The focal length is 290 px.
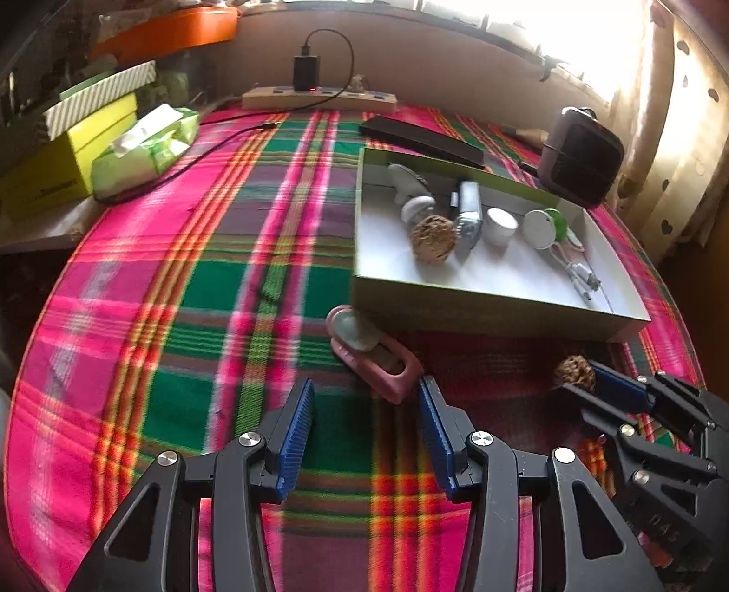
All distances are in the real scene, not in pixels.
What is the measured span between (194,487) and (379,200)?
216 mm

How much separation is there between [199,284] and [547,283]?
0.808 feet

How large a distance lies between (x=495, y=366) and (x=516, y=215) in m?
0.17

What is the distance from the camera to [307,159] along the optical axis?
256 mm

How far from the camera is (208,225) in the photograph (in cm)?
18.4

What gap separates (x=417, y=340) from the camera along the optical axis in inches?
5.87

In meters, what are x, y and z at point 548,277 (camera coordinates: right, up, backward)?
(0.148, 0.016, -0.197)

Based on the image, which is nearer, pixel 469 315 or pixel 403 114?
pixel 469 315

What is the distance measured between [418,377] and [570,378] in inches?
3.29

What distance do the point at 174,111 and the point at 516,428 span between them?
1.472ft

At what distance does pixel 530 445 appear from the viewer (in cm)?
11.7

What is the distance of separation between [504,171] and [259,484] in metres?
0.40

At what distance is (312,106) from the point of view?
38.2cm

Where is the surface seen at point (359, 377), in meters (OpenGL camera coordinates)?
(-0.002, -0.039, -0.132)

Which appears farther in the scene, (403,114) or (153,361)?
(403,114)

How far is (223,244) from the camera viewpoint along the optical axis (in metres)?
0.17

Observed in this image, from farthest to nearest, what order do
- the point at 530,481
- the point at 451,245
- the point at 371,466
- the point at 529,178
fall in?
the point at 529,178
the point at 451,245
the point at 371,466
the point at 530,481

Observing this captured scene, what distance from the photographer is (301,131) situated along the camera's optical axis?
30.8 cm

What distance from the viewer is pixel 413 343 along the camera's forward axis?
0.484 feet

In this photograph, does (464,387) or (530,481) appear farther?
(464,387)

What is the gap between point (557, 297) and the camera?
186mm

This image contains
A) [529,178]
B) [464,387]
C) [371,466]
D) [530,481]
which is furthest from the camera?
[529,178]

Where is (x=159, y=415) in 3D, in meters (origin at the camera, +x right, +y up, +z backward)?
(-0.099, -0.056, -0.103)
